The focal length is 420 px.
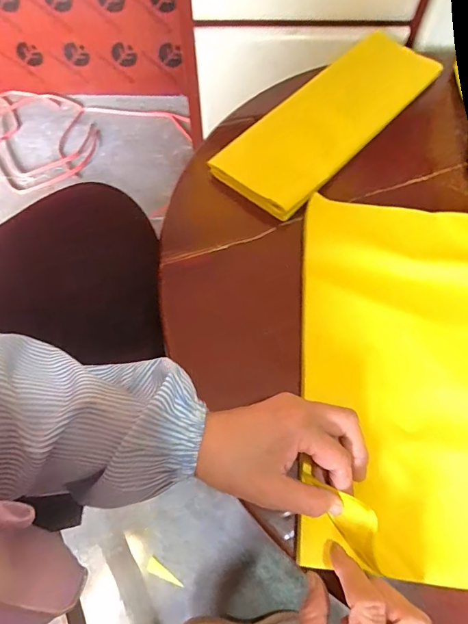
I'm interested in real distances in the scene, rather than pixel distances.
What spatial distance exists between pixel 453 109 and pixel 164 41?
933 millimetres

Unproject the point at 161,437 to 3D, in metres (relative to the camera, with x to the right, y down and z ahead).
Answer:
(-0.049, 0.085, 0.280)

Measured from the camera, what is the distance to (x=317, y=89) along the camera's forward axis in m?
0.524

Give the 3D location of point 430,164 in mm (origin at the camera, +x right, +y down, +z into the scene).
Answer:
(259, -194, 546)

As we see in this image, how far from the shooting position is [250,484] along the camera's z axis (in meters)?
0.287

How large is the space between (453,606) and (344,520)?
4.13 inches

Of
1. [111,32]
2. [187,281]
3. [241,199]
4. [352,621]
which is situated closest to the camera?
[352,621]

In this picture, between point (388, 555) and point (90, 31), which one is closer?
point (388, 555)

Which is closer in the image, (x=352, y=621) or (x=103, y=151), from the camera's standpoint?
(x=352, y=621)

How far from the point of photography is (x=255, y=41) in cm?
65.9

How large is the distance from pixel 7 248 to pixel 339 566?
387 millimetres

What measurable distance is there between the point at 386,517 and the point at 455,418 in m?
0.103

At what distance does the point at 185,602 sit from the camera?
726mm

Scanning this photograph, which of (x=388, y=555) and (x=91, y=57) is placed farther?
(x=91, y=57)

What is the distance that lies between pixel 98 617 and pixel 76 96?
1360mm

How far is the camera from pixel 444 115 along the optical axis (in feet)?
1.864

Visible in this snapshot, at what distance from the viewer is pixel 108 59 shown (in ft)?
4.026

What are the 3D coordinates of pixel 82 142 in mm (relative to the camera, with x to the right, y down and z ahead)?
(-459, -513, 1258)

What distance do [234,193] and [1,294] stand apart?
0.269 m

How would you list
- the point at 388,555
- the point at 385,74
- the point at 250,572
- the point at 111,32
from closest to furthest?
the point at 388,555 → the point at 385,74 → the point at 250,572 → the point at 111,32

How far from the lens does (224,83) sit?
733 mm

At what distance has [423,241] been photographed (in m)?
0.439

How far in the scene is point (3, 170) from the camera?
118.3 centimetres
